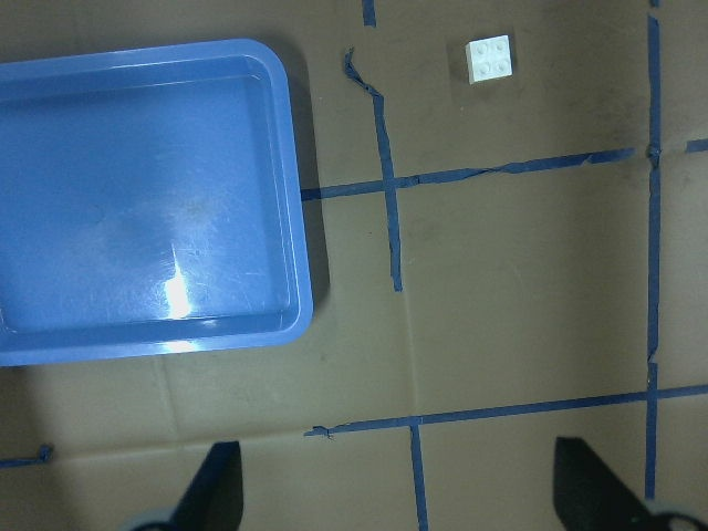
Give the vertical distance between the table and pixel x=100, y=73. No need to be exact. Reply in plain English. Pixel x=100, y=73 is 27 millimeters above the table.
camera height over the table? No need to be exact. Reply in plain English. The lens's height over the table is 472 millimeters.
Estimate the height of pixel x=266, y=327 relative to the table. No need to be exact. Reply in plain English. Measured up from the table, pixel x=266, y=327 is at 24 millimeters.
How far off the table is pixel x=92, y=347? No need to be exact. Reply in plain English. Pixel x=92, y=347 is 28 millimeters above the table.
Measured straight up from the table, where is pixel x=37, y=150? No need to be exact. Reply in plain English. Measured up from the table, pixel x=37, y=150 is at 0 millimeters.
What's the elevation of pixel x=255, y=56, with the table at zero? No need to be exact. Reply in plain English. Relative to the table, the height of pixel x=255, y=56 is 32 millimeters.
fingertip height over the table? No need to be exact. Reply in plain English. The tool tip's height over the table is 330 millimeters.
